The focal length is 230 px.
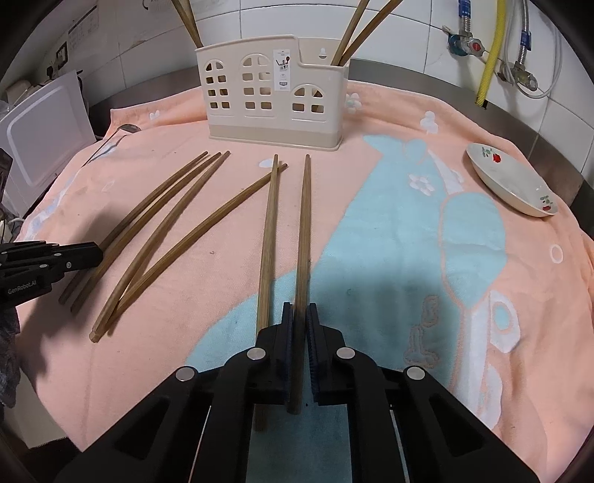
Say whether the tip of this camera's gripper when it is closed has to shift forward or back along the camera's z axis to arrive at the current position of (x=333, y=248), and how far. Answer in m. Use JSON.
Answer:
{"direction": "forward", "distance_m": 0.031}

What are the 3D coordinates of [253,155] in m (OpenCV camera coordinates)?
(-0.051, -0.115, 0.249)

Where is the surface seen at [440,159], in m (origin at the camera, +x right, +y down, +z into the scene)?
(0.215, -0.139, 0.270)

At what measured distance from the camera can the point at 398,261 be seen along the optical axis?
15.2 cm

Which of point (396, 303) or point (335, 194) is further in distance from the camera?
point (335, 194)

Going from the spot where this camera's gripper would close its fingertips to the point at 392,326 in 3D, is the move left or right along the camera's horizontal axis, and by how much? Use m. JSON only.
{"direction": "right", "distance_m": 0.055}

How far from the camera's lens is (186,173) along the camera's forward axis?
0.757 ft

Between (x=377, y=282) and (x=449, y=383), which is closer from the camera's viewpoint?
(x=449, y=383)

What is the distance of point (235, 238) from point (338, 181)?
0.380 ft

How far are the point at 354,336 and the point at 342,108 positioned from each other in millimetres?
241

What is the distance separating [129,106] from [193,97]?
0.214 m

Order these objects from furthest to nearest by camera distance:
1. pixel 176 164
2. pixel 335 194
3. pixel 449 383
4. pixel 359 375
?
1. pixel 176 164
2. pixel 335 194
3. pixel 449 383
4. pixel 359 375

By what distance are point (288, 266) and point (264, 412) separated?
92mm

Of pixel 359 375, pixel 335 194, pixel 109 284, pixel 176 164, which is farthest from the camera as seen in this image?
pixel 176 164

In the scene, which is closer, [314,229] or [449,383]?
[449,383]

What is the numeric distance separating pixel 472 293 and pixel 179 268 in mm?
214

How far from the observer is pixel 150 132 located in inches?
13.19

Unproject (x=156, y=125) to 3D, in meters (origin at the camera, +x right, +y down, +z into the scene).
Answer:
(-0.288, -0.261, 0.349)

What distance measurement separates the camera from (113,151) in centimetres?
29.9

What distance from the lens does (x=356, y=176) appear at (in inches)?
8.73

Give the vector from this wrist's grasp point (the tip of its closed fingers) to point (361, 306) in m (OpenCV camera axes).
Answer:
(0.038, -0.004, 0.002)

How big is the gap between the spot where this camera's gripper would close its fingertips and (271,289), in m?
0.024

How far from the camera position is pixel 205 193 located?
203 mm

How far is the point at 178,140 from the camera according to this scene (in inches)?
11.66

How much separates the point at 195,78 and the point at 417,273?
481 millimetres

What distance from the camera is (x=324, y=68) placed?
0.586 ft

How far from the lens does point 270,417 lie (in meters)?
0.091
